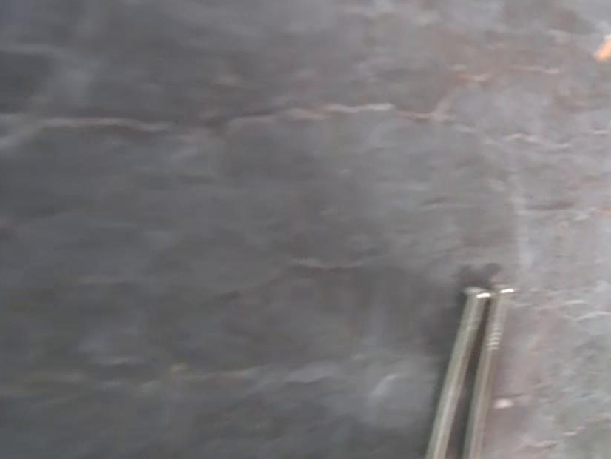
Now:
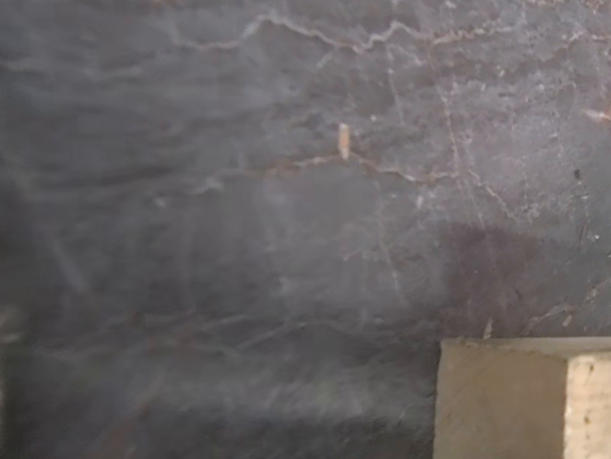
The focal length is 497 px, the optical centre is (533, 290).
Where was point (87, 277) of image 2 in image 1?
[530, 261]
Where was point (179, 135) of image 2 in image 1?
[576, 184]
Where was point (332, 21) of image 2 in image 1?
out of view
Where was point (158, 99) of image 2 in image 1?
[572, 162]
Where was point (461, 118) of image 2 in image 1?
out of view
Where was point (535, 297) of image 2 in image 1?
out of view
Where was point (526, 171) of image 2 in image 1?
out of view
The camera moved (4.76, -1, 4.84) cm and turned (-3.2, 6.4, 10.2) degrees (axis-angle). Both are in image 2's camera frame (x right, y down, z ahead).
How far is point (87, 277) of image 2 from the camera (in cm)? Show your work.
In image 1: (530, 261)
Lens distortion: small
Without the rotation = (530, 261) rotated by (3.2, -6.4, -10.2) degrees = (467, 239)
Disparity in x = 467 - 87 = 380 px
Pixels from centre = 467 - 533 = -66 px
Depth = (focal length * move right - pixels from centre * move ahead) / disparity = (497 * 4.76 - (-66) * 4.84) / 380 = (2365.72 - (-319.44)) / 380 = 2685.16 / 380 = 7.1 cm
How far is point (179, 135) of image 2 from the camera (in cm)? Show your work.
In image 1: (576, 184)
Lens distortion: small, but non-square pixels can throw off triangulation
Depth ~ 7.8 cm
